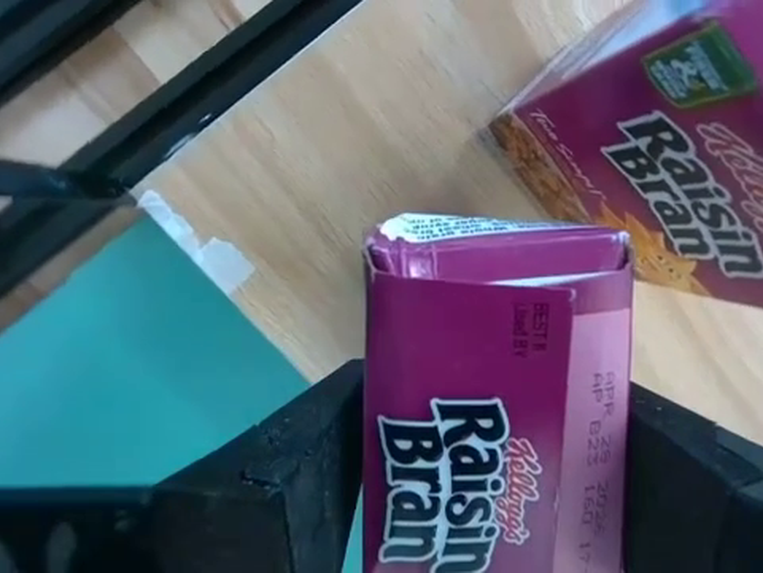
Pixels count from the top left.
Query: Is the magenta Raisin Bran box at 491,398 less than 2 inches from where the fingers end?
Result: yes
